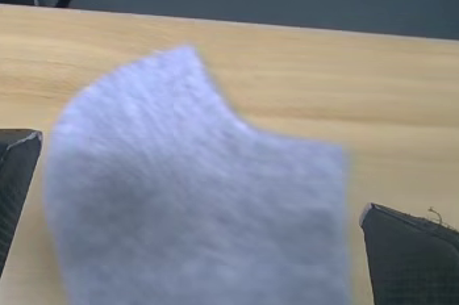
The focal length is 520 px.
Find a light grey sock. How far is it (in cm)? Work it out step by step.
Position in the image: (195, 220)
Edges: (62, 273), (343, 227)
Span in the image = √((343 - 62)² + (273 - 227)²) = 285 px
Real span ≈ 8.2 cm
Depth = focal length × real span / span in the image = 520 × 8.2 / 285 = 15.0 cm
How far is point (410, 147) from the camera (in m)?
0.180
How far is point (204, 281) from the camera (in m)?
0.141
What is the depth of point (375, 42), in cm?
18.8
